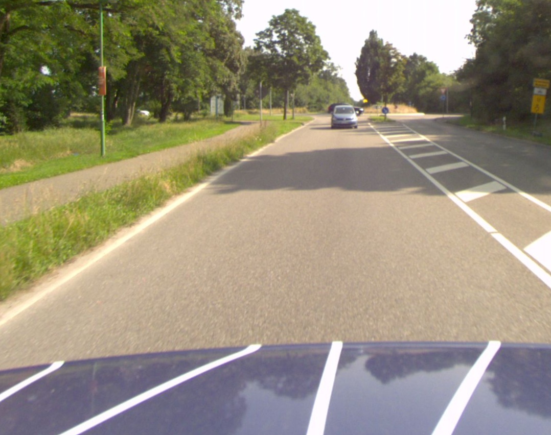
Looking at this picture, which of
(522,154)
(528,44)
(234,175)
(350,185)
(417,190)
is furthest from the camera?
(528,44)

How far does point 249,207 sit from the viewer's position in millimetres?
8130

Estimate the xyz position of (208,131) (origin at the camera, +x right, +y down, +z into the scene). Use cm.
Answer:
(-392, -528, 2891)

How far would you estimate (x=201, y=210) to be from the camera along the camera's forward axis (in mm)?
8211

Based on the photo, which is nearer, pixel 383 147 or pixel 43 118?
pixel 383 147

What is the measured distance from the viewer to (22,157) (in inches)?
528

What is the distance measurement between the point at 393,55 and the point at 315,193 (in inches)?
1307

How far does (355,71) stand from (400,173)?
57.4 metres

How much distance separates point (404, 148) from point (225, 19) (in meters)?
20.4

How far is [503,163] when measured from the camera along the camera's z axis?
12391 millimetres

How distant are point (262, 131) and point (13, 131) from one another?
14.0 meters

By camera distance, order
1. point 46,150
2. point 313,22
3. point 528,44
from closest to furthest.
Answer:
1. point 46,150
2. point 528,44
3. point 313,22

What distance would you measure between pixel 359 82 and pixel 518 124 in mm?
36273

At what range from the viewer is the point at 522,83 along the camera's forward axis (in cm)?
2986

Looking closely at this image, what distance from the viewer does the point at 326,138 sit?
74.3ft

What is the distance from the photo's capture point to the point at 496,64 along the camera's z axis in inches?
1237

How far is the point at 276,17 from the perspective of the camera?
38.9 meters

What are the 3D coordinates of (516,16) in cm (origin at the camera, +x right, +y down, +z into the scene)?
(1775, -1433, 2991)

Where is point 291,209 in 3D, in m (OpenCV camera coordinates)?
(0.31, -0.15, 7.84)

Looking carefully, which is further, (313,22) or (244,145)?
(313,22)

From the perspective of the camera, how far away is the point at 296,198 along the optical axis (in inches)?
340

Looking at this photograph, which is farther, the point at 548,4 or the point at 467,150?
the point at 548,4

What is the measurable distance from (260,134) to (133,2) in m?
6.79
